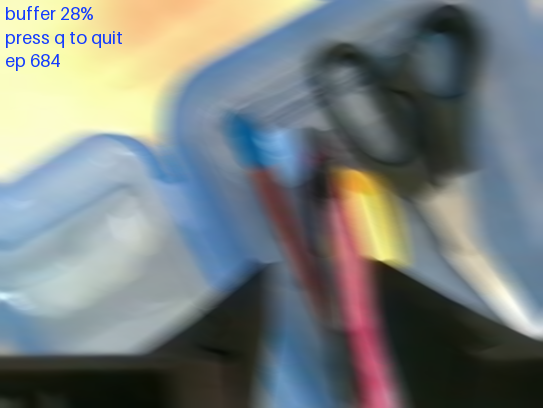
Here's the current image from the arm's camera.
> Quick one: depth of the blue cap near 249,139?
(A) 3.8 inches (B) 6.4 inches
B
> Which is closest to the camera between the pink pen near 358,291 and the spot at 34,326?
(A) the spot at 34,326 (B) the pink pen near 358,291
B
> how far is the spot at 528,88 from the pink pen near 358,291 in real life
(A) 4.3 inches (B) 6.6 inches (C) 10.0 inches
A
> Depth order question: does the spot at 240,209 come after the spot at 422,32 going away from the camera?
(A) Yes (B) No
A
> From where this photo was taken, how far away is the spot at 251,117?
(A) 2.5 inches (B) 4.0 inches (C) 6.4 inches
C
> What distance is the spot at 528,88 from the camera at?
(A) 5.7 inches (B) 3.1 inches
A
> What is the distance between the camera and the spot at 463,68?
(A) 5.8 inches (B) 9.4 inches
A
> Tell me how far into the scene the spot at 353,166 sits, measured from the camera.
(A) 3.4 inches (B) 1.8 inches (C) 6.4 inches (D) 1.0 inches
C
